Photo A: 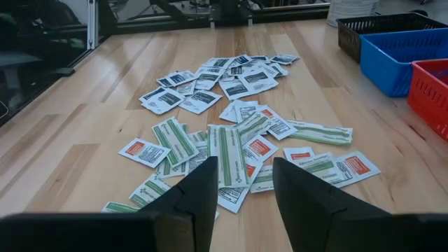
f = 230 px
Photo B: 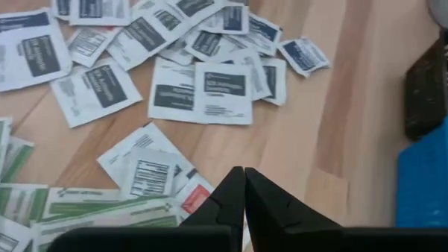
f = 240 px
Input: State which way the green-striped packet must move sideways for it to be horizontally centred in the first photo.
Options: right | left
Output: left
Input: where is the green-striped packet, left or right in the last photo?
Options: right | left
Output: left
